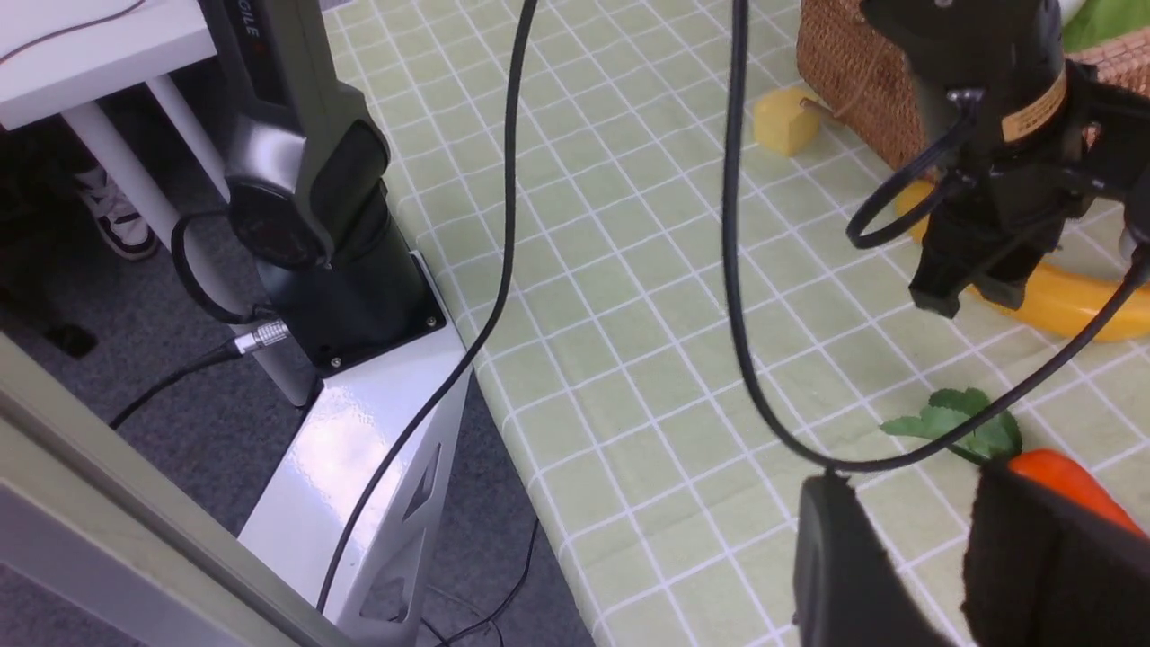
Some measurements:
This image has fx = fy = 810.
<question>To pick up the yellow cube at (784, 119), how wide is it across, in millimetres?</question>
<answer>roughly 49 mm</answer>
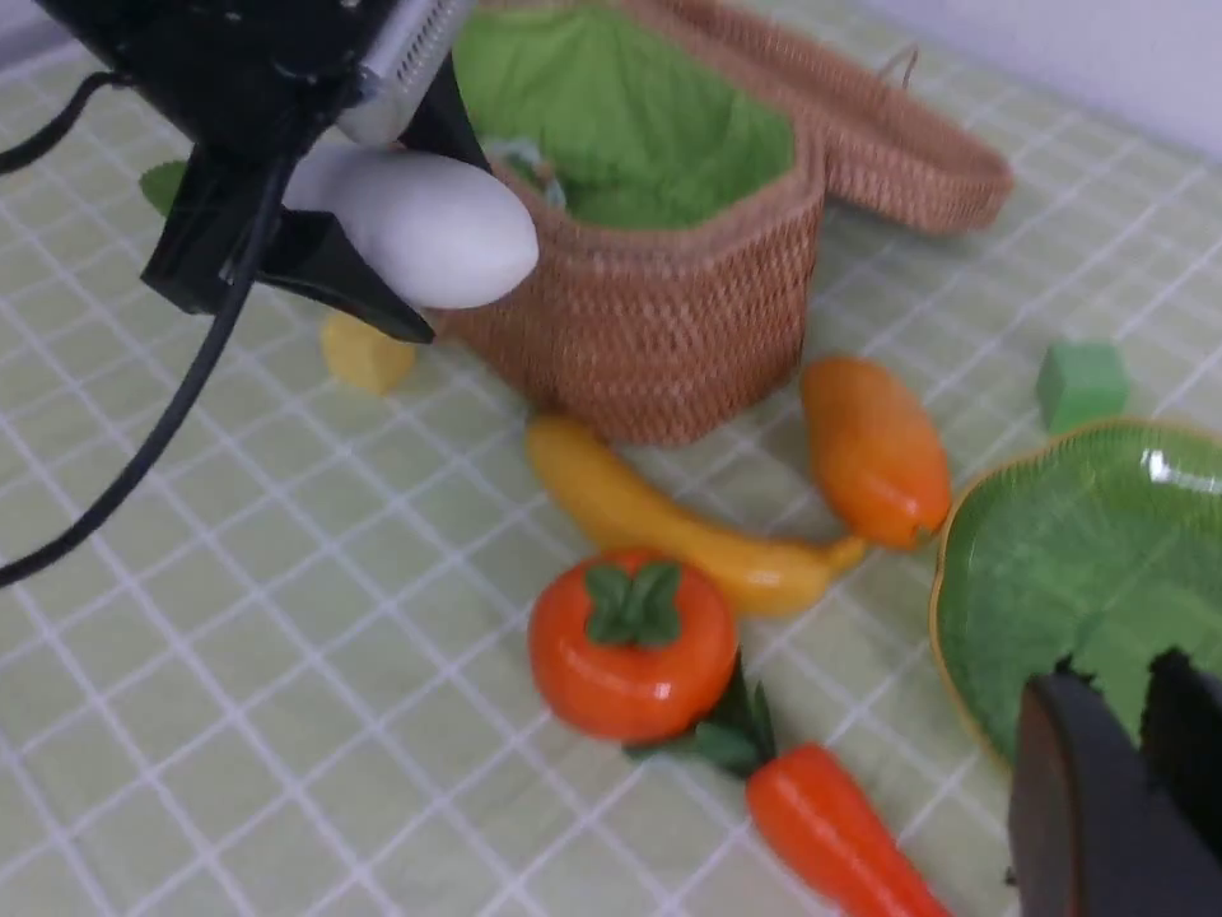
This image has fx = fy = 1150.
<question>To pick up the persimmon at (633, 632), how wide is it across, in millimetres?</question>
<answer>roughly 86 mm</answer>
